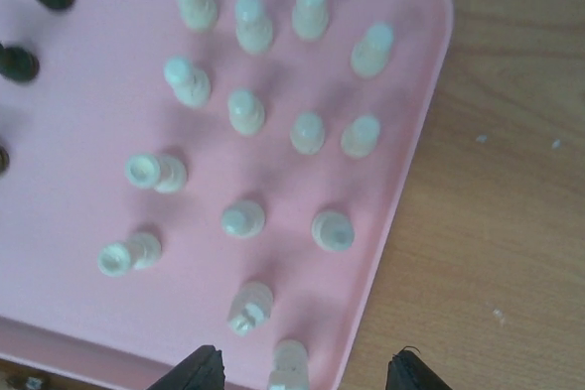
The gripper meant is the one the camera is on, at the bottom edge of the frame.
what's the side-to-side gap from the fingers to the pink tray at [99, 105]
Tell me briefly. Roughly 9.5 cm left.
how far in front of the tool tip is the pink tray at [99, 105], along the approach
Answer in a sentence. The pink tray at [99, 105] is 10.9 cm ahead.
